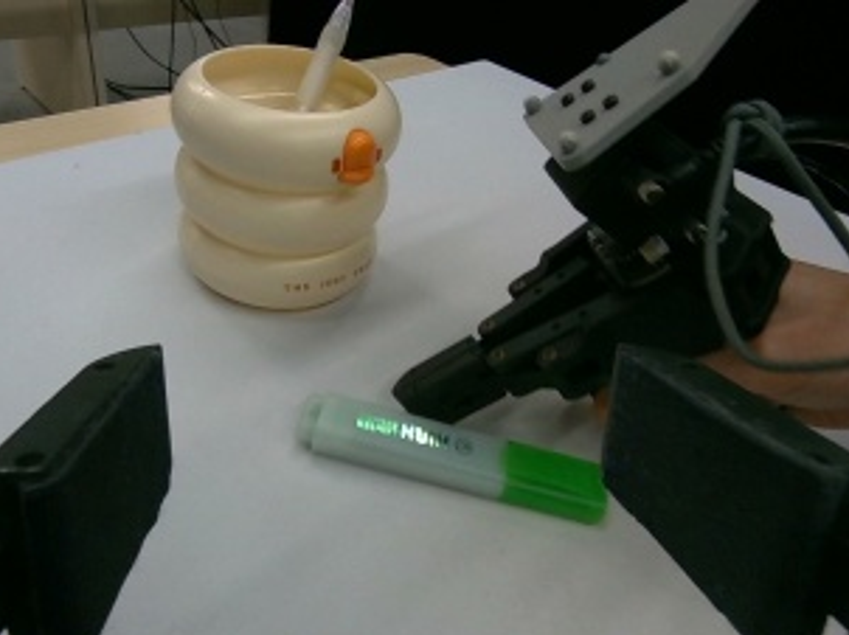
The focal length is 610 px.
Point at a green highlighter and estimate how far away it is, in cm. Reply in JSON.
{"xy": [448, 459], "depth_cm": 23.4}
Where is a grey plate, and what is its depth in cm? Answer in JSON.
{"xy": [628, 74], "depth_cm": 18.3}
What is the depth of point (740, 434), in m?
0.072
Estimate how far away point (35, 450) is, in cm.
6.7
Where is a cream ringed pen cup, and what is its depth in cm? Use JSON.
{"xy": [288, 175], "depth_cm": 24.6}
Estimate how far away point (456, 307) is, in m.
0.325
